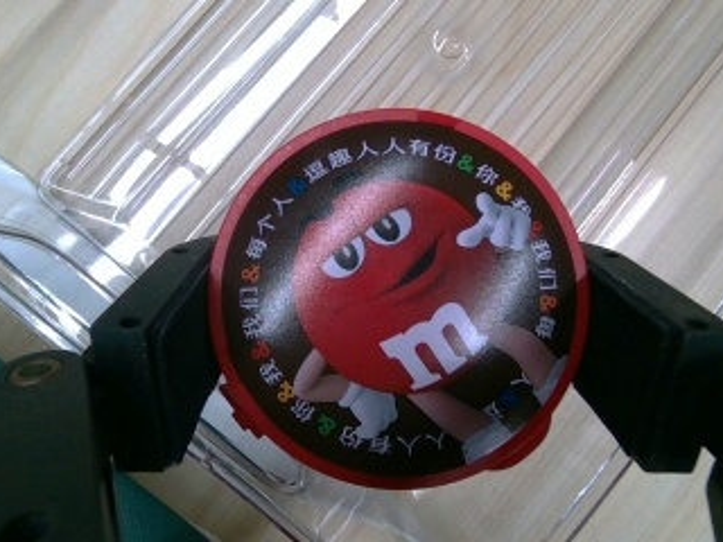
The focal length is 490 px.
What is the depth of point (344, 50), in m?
0.169
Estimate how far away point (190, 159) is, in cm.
16.4
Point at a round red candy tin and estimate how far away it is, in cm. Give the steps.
Position in the image: (398, 272)
Edge pixels: (398, 109), (398, 486)
Span in pixels = 486 - 109 = 377 px
Actual span ≈ 6.3 cm
Distance = focal length * actual span / span in pixels = 490 * 6.3 / 377 = 8.2 cm
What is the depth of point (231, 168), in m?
0.165
